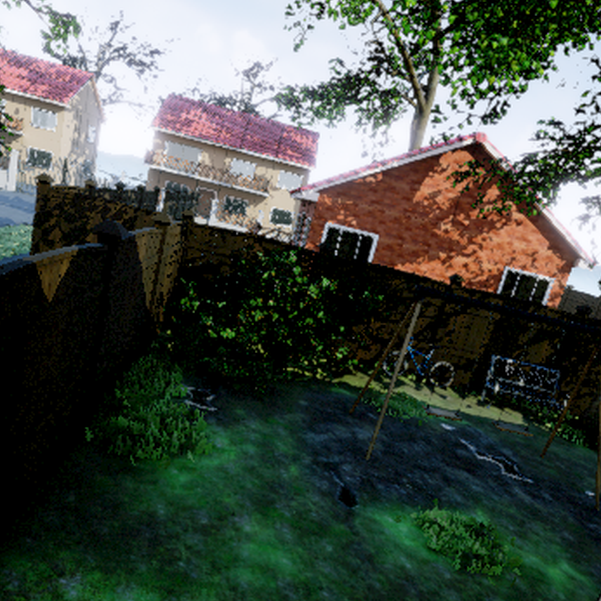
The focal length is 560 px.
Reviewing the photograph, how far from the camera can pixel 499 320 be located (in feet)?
42.1

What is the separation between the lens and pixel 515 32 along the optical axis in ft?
47.1

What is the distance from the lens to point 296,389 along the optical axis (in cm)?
987

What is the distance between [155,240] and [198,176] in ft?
133

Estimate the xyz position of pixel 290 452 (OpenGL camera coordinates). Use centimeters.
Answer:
(-13, -205, -722)

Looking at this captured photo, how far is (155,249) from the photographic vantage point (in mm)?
8727

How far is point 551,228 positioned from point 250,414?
16997mm

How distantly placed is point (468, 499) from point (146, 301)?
5641 mm

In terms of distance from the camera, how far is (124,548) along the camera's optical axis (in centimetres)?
451

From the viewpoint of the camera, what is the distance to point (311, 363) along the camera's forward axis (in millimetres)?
11649

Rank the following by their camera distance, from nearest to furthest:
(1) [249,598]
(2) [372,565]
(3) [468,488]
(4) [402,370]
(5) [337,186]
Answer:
(1) [249,598] → (2) [372,565] → (3) [468,488] → (4) [402,370] → (5) [337,186]

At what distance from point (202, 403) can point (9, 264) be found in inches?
187

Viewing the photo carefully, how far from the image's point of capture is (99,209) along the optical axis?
11914mm

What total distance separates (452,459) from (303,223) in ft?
56.8

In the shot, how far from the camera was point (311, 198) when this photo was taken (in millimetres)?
20211

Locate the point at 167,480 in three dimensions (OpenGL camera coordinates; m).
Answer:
(-1.43, -1.95, -5.77)

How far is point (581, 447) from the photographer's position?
10.9m

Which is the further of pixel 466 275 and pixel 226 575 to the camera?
pixel 466 275

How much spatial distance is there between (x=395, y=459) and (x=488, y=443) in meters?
2.64

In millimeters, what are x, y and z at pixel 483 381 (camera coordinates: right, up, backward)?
(4332, -1971, -13077)

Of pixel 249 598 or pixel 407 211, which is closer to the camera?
pixel 249 598

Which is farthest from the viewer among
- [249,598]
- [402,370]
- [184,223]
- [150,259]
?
[402,370]
